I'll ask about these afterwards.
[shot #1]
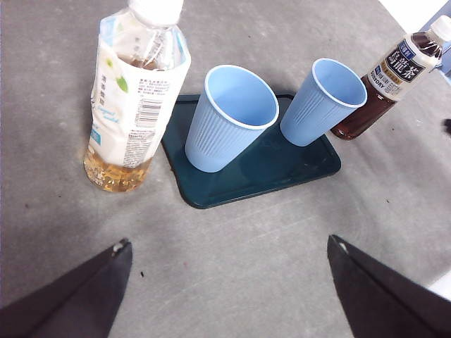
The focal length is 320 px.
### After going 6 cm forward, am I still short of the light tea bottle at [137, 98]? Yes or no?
yes

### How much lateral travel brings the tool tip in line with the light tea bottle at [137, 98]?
left: 6.6 cm

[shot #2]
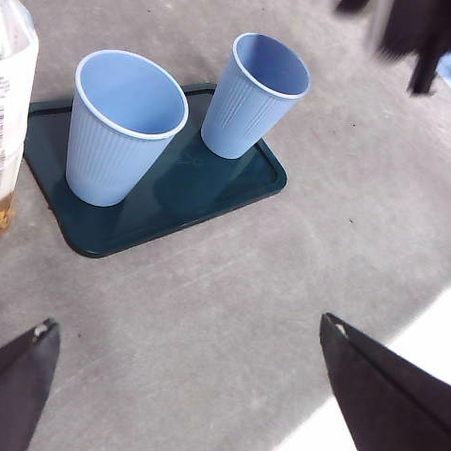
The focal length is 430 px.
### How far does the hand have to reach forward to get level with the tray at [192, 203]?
about 29.6 cm

